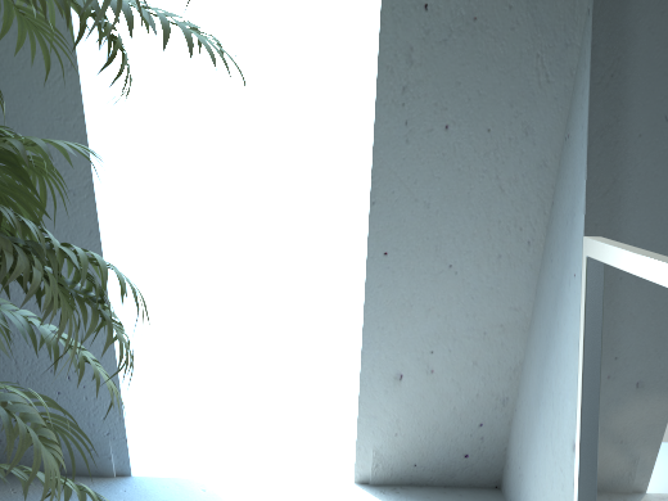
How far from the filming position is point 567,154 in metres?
2.57

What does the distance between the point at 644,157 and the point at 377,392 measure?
1.45 meters

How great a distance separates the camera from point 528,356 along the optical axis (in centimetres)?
302

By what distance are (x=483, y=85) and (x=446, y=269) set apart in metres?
0.56

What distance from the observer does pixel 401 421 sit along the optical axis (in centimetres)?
328

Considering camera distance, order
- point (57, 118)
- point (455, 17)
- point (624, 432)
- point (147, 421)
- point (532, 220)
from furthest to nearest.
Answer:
1. point (147, 421)
2. point (532, 220)
3. point (57, 118)
4. point (455, 17)
5. point (624, 432)

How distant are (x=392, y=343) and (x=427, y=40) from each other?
0.94 meters

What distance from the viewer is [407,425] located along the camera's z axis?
129 inches

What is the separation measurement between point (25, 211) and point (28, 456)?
1750mm

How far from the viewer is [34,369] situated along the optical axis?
317 cm

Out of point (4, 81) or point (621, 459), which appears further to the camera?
point (4, 81)

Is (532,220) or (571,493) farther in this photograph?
(532,220)

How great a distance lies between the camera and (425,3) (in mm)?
2390

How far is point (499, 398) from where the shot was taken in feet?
10.5

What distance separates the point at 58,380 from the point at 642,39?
1943mm

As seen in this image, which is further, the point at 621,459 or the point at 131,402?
the point at 131,402

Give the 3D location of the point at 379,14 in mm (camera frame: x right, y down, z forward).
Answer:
(99, -510, 2439)

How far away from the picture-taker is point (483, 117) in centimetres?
258

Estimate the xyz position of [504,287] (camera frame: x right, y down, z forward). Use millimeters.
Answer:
(436, 93, 2925)

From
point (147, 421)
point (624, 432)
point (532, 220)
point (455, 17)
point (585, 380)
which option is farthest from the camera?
point (147, 421)

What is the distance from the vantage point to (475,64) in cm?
249

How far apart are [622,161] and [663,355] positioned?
428 millimetres

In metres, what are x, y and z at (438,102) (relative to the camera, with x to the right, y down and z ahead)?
(0.24, -0.34, 2.56)
